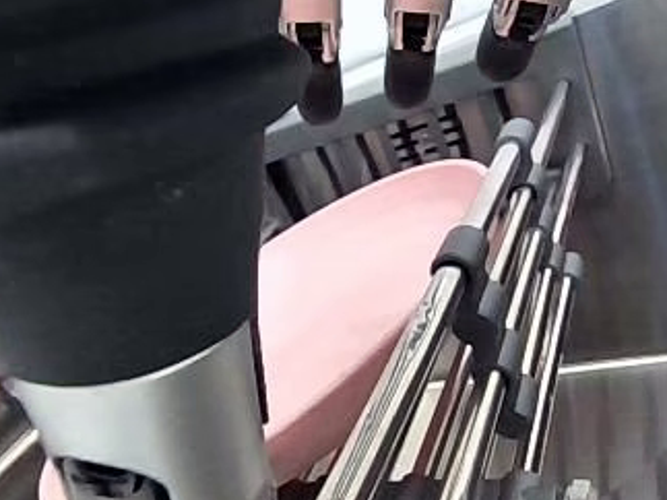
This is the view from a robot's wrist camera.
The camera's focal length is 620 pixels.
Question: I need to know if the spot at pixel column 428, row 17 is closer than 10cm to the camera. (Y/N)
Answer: N

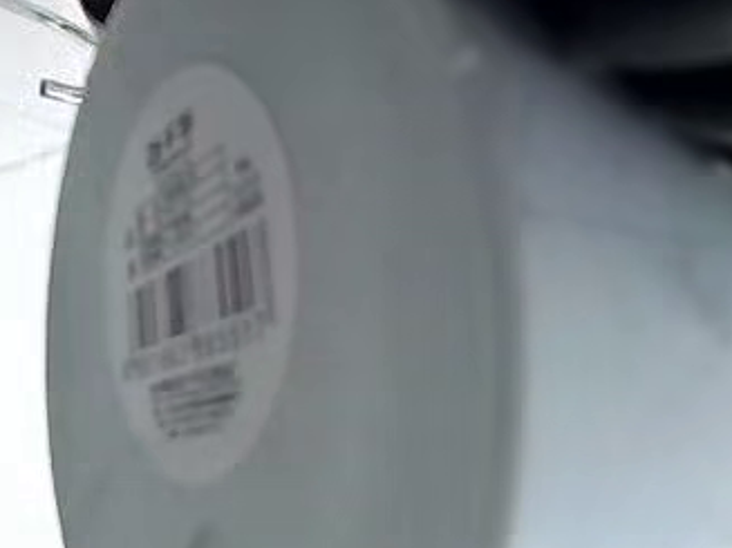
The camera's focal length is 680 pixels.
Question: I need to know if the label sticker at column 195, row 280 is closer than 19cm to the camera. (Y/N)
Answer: Y

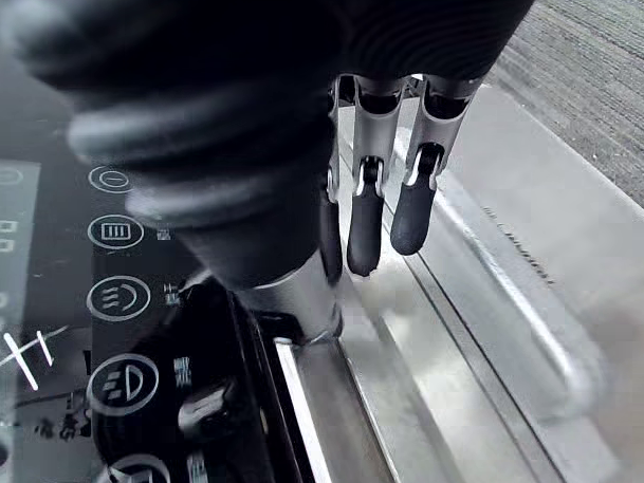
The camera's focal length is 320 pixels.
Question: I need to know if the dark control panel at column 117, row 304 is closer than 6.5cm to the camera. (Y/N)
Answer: N

